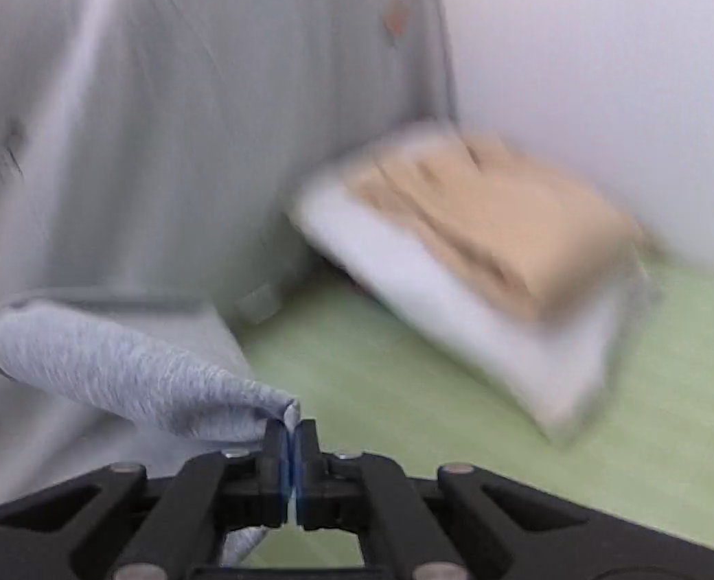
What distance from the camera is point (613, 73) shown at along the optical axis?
450 millimetres

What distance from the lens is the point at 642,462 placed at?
0.306 meters

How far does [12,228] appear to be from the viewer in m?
0.356

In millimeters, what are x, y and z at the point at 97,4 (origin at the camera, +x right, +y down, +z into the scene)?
(-217, -253, 350)

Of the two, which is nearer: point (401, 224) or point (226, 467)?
point (226, 467)

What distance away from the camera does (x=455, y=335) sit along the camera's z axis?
0.411 metres

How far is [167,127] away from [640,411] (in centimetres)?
46.9

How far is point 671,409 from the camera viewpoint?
1.098 feet

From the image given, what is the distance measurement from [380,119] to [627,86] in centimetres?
29.6

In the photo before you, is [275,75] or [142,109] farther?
[275,75]

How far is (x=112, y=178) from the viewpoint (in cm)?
40.2

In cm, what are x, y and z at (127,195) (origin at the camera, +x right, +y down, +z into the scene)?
(-20.3, -8.6, 41.5)

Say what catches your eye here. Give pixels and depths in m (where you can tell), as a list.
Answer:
- grey heathered garment [133, 364]
- white wall [627, 34]: 0.416 m

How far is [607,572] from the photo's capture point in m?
0.053

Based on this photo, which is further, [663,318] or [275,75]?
[275,75]

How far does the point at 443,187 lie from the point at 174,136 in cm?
24.8

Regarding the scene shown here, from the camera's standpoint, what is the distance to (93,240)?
40.4 cm

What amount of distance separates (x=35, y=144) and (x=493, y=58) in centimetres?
50.3
